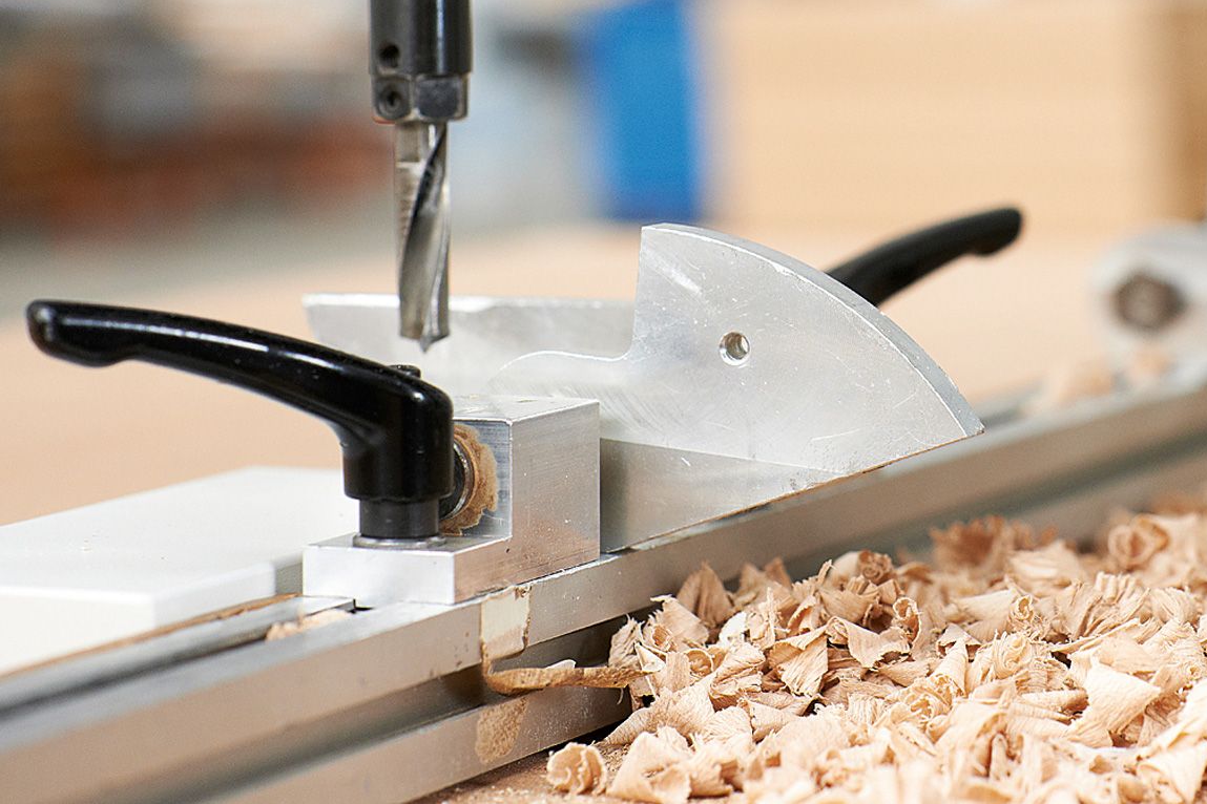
Q: what is distance between the metal bracket at (505, 530) and the black lever handle at (295, 378)
I need it in mm.
A: 42 mm
Q: Could you work out the distance between the curled wood shaving at (557, 677) and the fin-shaped aluminum workpiece at (695, 376)? I need it in mm.
A: 51 mm
Q: the depth at the spiral drill bit at (418, 73)? I need it in mm.
A: 443 mm
Q: Compute the norm of the vector from the spiral drill bit at (418, 73) to the spot at pixel (1077, 481). I need it in mm.
A: 202 mm
